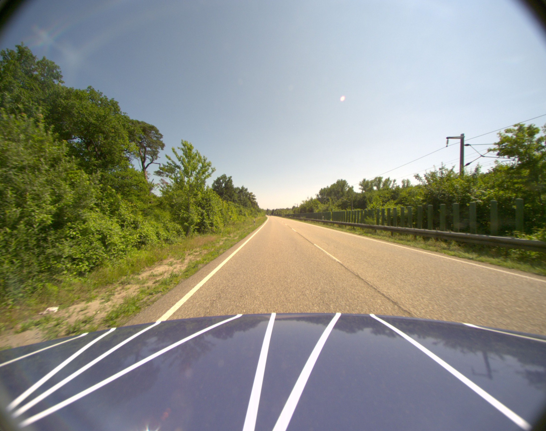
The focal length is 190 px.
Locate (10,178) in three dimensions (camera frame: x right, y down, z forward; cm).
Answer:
(-566, -84, 412)

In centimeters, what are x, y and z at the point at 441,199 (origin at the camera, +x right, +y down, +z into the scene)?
(1023, -111, 1169)

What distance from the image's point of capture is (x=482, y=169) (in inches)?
432

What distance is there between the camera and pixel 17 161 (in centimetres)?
404

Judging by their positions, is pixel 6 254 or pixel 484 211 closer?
pixel 6 254

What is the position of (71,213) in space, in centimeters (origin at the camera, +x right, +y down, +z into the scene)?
(-533, -11, 503)

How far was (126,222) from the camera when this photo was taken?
7.39 metres

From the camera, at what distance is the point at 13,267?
12.8ft

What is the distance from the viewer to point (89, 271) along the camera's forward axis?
523 centimetres

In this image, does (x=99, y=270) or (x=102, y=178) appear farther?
(x=102, y=178)

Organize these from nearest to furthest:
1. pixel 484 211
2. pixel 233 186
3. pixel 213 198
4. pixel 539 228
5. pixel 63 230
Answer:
pixel 63 230, pixel 539 228, pixel 484 211, pixel 213 198, pixel 233 186

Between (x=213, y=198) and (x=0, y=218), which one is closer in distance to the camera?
(x=0, y=218)

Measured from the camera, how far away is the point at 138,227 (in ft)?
26.2

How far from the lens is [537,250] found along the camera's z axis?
5228 mm

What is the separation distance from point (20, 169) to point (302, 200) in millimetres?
64504

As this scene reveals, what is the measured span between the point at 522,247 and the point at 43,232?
12.9 metres

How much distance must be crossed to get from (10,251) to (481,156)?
31329 mm

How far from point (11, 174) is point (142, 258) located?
3.89 m

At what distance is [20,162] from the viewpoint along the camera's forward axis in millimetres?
4521

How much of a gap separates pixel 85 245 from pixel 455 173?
1987cm

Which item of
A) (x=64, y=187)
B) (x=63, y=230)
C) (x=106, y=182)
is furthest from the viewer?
(x=106, y=182)

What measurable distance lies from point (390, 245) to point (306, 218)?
34.1m

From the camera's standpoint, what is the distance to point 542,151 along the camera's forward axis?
753cm
